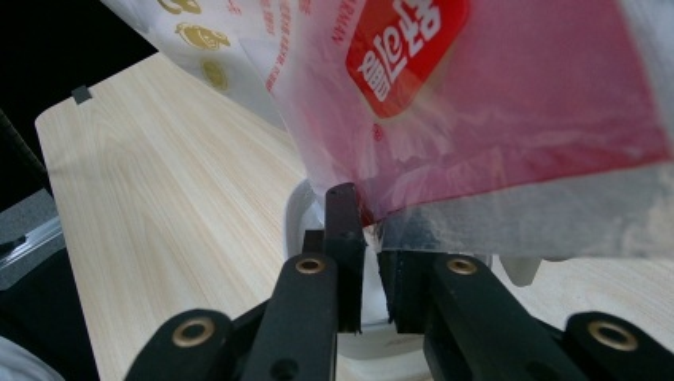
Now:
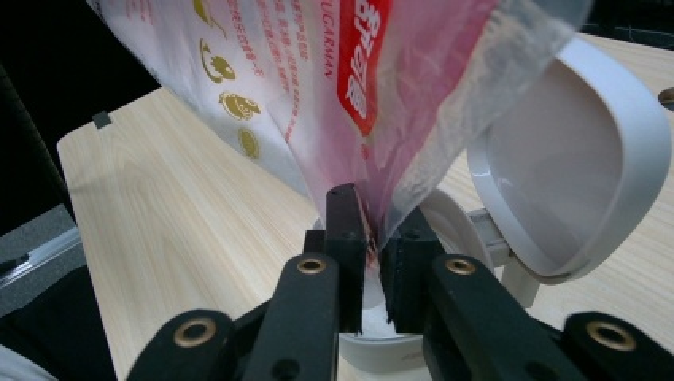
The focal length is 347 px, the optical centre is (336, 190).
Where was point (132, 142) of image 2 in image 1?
[113, 117]
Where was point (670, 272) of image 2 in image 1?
out of view
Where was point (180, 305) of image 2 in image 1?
[161, 286]
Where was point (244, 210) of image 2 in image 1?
[228, 186]
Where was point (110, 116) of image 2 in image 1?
[90, 91]
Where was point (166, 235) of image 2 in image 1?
[147, 214]
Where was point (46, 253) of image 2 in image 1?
[44, 234]
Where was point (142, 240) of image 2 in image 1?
[122, 219]
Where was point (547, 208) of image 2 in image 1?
hidden
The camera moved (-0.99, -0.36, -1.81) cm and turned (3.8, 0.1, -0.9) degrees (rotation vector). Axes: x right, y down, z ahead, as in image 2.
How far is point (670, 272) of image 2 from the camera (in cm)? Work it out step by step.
Match in image 1: out of view, so can't triangulate
Depth by eye ≈ 22.2 cm
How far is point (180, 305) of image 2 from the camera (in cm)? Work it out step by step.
Match in image 1: (161, 286)
Lens distortion: small
Corrected for the turn = (161, 286) rotated by (-3.8, -0.1, 0.9) degrees = (155, 309)
Disparity in x = 155 - 180 = -25 px
Pixels from centre = 155 - 336 = -181 px
Depth = (focal length * move right - pixels from centre * move ahead) / disparity = (347 * (-0.99) - (-181) * (-1.81)) / (-25) = (-343.53 - 327.61) / (-25) = -671.14 / (-25) = 26.8 cm
